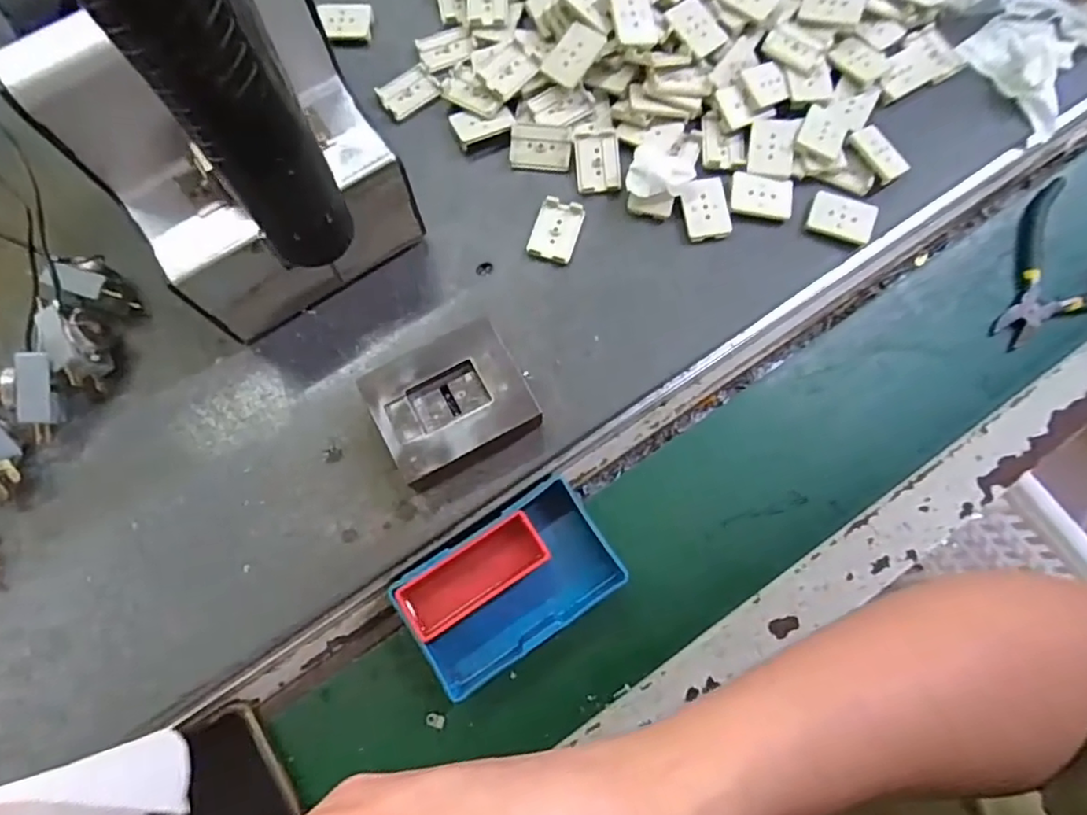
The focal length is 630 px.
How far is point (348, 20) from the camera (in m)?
0.422
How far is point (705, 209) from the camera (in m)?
0.387
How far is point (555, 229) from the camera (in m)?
0.385
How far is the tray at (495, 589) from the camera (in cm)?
35.4
